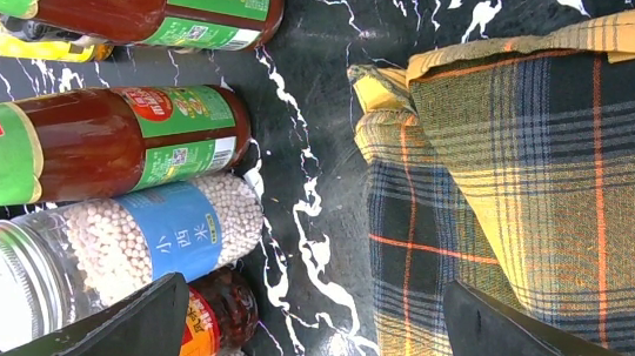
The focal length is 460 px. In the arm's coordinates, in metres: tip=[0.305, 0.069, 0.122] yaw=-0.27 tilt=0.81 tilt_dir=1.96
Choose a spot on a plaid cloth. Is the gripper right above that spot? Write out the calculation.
Plaid cloth: pixel (529, 188)
Spot straight below the gripper: (411, 229)
Gap right in the picture ≈ 0.053 m
Gap up in the picture ≈ 0.028 m
Picture right, in the arm's axes = (cos(yaw), sin(yaw)) = (cos(-0.27), sin(-0.27)) = (0.964, -0.267)
Picture up, in the arm's axes = (-sin(yaw), cos(yaw)) = (0.267, 0.964)
Move = gap right × picture right + gap up × picture up = 0.053 × (0.964, -0.267) + 0.028 × (0.267, 0.964) = (0.059, 0.013) m
New position = tip + move = (0.305, 0.069) + (0.059, 0.013) = (0.364, 0.082) m
Distance to move = √(0.059² + 0.013²) = 0.060 m
Lined up (within 0.02 m)? 0.060 ≥ 0.02, so no
